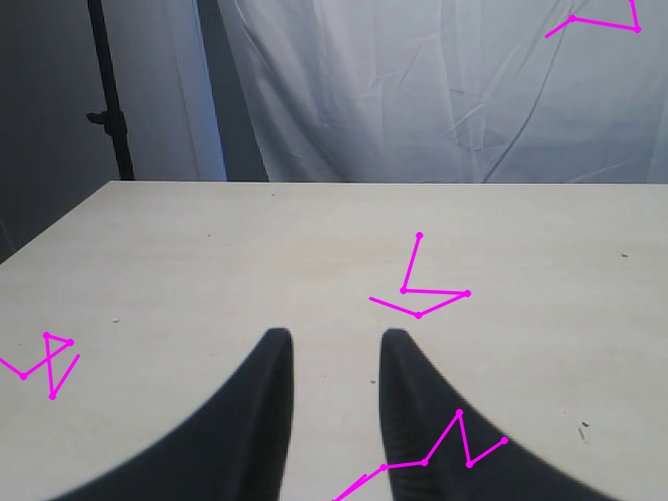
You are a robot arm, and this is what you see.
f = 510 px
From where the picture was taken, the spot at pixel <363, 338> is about 38.8 cm away.
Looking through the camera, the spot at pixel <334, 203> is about 58.7 cm away.
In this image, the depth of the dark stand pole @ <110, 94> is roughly 69.0 cm.
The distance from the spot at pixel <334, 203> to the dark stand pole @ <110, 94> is 34.9 cm.
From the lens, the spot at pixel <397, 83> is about 70.9 cm away.
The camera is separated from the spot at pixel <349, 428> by 31.7 cm.
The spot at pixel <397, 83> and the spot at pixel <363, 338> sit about 43.1 cm from each other.
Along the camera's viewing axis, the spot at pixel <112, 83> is 68.6 cm out.
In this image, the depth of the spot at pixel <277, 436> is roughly 9.5 cm.
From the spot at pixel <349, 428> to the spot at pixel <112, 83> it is 57.1 cm.
